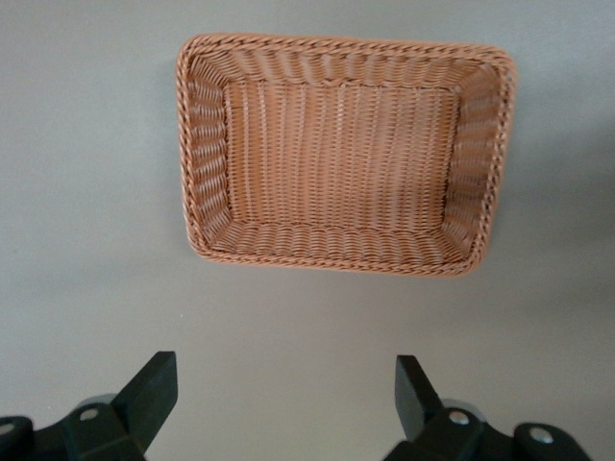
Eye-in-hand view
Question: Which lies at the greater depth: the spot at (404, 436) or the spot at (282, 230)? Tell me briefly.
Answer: The spot at (404, 436) is more distant.

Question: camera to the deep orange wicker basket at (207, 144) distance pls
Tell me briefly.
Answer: Roughly 0.43 metres.

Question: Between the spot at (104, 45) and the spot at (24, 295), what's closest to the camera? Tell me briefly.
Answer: Looks like the spot at (104, 45).

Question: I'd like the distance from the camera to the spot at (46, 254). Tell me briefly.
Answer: Roughly 0.52 metres.

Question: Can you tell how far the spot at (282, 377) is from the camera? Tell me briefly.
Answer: Its depth is about 0.57 metres.

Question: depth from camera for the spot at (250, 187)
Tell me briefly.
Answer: Approximately 0.47 metres.

